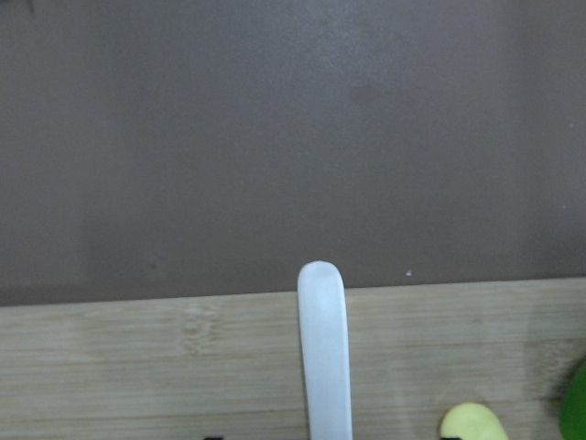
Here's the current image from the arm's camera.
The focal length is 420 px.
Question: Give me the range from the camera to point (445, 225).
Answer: 6.9 inches

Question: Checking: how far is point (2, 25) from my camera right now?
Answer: 7.0 inches

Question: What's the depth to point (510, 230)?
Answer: 6.9 inches

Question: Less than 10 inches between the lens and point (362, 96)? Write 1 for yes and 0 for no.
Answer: 1

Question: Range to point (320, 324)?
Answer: 6.1 inches

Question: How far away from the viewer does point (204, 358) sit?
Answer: 6.3 inches

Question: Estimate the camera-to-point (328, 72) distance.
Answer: 7.0 inches

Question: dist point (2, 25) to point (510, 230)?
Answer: 9.1 inches

